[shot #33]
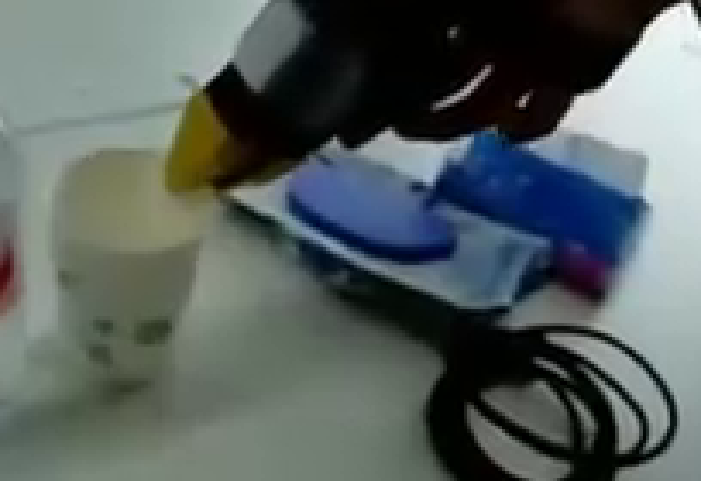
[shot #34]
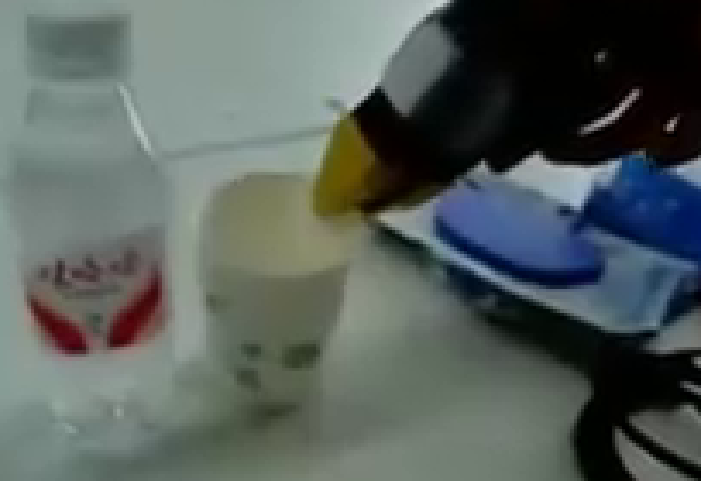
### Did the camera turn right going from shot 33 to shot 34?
No

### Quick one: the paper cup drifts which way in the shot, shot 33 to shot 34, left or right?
Right

